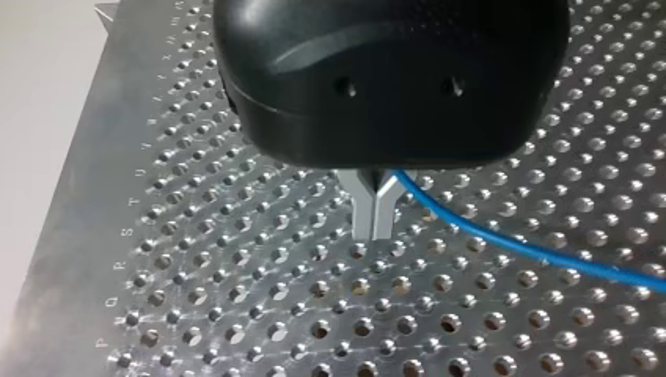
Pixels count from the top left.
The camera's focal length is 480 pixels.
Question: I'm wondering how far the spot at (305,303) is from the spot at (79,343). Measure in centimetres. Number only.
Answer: 10.8

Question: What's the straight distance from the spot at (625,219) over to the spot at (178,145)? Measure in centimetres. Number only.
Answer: 25.2

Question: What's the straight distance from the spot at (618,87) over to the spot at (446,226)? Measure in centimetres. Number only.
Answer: 15.0

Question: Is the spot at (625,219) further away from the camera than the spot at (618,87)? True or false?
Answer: false

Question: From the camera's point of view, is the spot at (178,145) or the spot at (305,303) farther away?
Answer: spot at (178,145)

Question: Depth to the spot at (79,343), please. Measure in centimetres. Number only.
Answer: 22.6

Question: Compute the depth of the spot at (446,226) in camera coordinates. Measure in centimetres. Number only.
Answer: 24.9

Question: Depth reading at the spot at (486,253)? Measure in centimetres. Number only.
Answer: 23.9

